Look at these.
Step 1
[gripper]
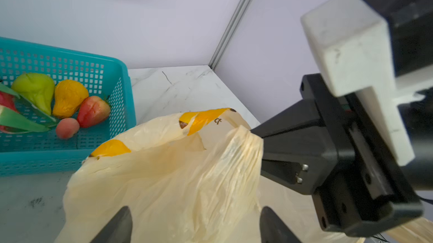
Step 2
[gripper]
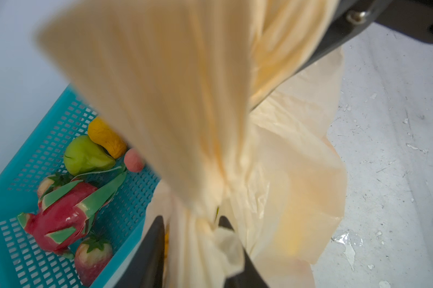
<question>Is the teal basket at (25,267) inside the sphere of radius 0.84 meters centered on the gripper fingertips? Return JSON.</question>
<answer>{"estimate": true}</answer>
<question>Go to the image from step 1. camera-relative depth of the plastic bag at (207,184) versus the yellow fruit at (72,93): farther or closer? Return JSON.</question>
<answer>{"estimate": "closer"}</answer>
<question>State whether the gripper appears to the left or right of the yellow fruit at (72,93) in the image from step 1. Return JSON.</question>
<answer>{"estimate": "right"}</answer>
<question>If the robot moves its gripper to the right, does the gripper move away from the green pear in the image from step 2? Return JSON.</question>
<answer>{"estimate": true}</answer>
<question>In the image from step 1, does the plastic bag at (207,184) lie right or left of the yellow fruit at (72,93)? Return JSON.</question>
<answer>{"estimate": "right"}</answer>
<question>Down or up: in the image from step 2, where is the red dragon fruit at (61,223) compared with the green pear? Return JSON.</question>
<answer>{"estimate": "down"}</answer>
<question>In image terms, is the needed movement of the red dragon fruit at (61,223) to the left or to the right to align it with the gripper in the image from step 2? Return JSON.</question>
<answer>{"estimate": "right"}</answer>
